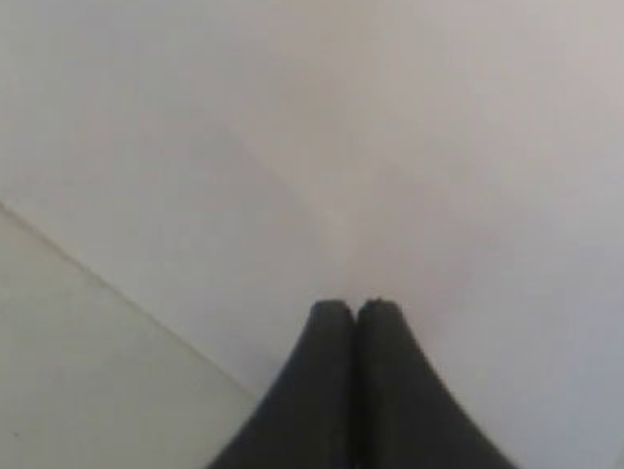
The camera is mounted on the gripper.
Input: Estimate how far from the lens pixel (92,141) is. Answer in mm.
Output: about 122 millimeters
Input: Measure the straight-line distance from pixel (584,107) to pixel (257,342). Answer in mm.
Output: about 78 millimeters
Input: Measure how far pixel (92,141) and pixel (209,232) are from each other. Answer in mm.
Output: about 23 millimeters
